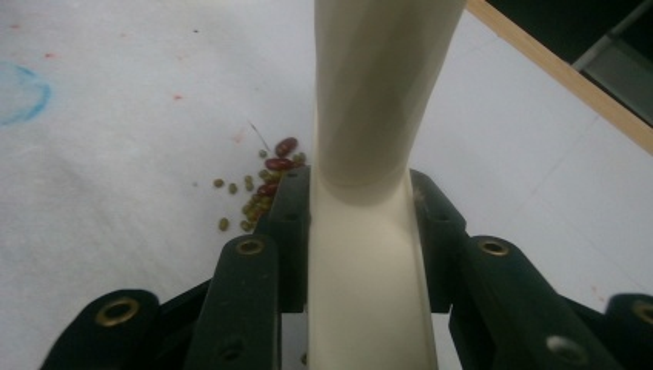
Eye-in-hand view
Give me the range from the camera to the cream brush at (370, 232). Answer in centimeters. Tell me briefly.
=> The cream brush at (370, 232) lies at roughly 8.6 cm from the camera.
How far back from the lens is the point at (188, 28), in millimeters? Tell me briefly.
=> In this image, the depth of the point at (188, 28) is roughly 226 mm.
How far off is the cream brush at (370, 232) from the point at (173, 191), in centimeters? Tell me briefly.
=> The point at (173, 191) and the cream brush at (370, 232) are 11.5 cm apart.
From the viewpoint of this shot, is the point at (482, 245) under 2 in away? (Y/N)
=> N.
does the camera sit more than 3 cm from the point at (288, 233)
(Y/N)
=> Y.
